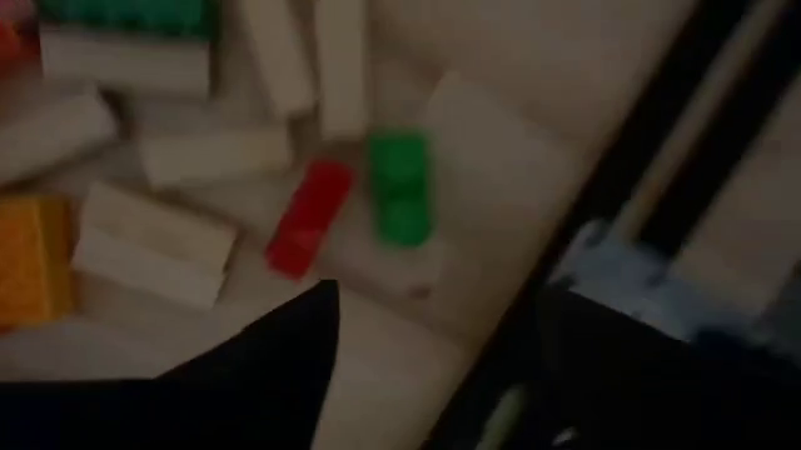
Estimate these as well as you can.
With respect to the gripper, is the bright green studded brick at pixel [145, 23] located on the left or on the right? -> The bright green studded brick at pixel [145, 23]? left.
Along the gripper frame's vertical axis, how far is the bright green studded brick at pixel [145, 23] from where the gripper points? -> You'd move 7.8 centimetres up.
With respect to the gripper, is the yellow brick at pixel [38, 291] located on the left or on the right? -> The yellow brick at pixel [38, 291]? left.
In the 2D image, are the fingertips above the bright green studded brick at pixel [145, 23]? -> No.
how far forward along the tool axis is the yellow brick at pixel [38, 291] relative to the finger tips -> Around 7.7 centimetres to go.
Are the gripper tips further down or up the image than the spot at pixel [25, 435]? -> The gripper tips are further up in the image.
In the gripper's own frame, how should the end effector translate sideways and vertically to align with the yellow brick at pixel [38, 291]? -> It's 18.8 centimetres left and 4.3 centimetres down in the gripper's frame.
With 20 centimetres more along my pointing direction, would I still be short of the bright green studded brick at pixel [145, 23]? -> no
